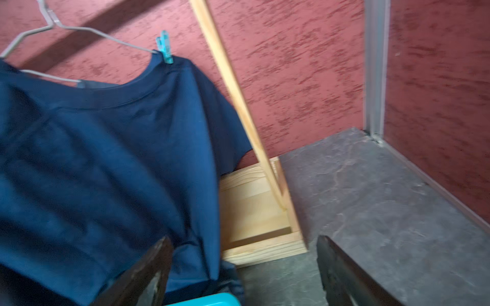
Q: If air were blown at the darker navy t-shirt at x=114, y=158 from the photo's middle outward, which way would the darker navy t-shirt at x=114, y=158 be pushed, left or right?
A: Left.
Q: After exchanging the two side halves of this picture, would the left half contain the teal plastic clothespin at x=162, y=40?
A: No.
